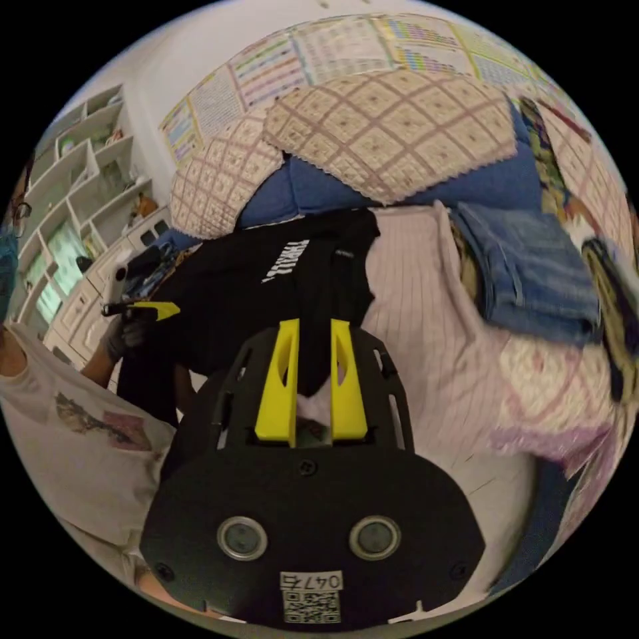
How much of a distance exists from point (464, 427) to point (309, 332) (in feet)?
0.99

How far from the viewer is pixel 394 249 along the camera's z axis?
454 millimetres

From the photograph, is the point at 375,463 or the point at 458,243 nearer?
the point at 375,463

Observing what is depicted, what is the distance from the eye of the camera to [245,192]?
2.574 feet

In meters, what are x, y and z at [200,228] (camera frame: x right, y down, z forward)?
(-0.782, -0.637, 1.014)

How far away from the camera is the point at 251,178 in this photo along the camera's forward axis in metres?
0.74

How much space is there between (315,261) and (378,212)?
39.4cm

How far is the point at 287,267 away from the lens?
514 millimetres

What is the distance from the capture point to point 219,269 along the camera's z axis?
663mm

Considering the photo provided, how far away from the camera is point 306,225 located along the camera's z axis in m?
0.67

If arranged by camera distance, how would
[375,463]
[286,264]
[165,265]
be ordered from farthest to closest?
1. [165,265]
2. [286,264]
3. [375,463]

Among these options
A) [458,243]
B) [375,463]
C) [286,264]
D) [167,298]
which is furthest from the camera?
[167,298]

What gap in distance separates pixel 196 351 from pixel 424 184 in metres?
0.90

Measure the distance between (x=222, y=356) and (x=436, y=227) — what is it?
67.2cm

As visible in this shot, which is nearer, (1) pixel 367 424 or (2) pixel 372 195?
(1) pixel 367 424

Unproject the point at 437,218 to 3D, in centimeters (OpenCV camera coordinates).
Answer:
(36.2, -31.8, 44.5)

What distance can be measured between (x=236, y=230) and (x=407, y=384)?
1.14m

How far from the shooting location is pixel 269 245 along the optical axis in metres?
0.66

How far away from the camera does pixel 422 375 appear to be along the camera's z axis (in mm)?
253

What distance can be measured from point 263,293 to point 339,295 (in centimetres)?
20.5

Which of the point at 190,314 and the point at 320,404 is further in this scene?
the point at 190,314

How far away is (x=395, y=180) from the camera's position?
0.53m

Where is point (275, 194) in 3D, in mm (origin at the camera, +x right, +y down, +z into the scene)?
(-204, -636, 784)
